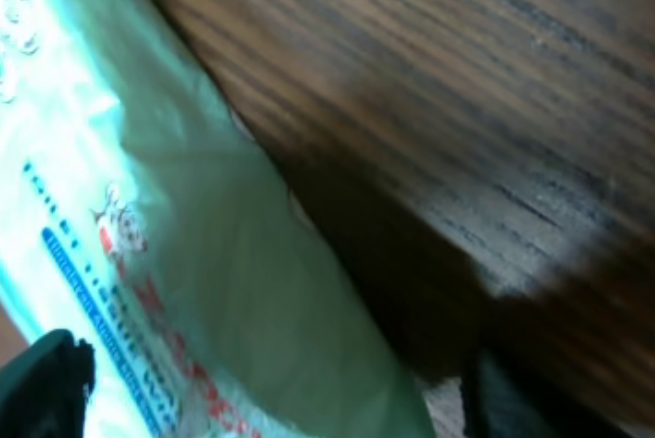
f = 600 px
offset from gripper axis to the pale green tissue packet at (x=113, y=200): 2.7 cm left and 2.5 cm up
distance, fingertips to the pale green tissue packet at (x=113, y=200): 3.8 cm
